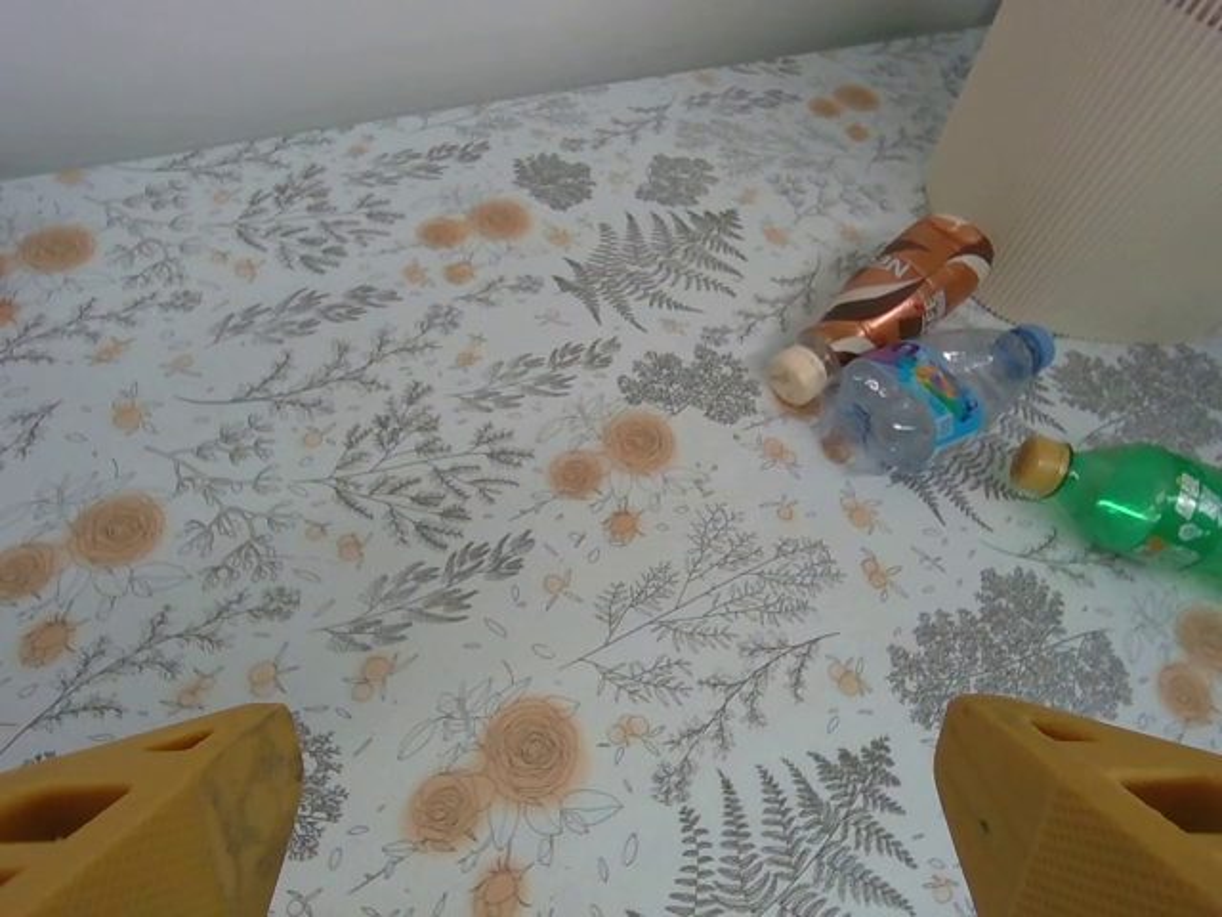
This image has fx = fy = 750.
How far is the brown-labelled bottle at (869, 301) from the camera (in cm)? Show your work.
True span ≈ 4.7 cm
Endpoints: (850, 279), (901, 339)
Span in pixels = √((901 - 850)² + (339 - 279)²) = 79 px
Depth = focal length · true span / span in pixels = 750 · 4.7 / 79 = 44.6 cm
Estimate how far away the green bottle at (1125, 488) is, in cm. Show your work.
True span ≈ 5.9 cm
Endpoints: (1106, 549), (1139, 444)
Span in pixels = √((1139 - 1106)² + (549 - 444)²) = 110 px
Depth = focal length · true span / span in pixels = 750 · 5.9 / 110 = 40.2 cm
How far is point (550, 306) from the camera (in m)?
0.468
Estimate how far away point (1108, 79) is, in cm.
39.7
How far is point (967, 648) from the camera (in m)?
0.379
